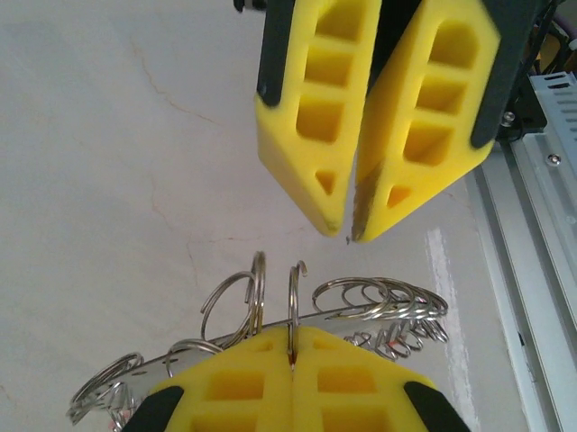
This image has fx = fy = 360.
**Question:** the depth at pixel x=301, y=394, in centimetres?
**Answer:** 6.1 centimetres

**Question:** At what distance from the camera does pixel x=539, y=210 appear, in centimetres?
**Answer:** 27.9 centimetres

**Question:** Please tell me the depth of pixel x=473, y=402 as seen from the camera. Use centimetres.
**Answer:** 22.2 centimetres

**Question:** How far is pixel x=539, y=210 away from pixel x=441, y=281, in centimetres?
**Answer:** 10.4 centimetres

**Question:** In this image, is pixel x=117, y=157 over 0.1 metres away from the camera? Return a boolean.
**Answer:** true

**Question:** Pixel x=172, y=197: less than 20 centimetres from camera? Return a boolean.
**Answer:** false

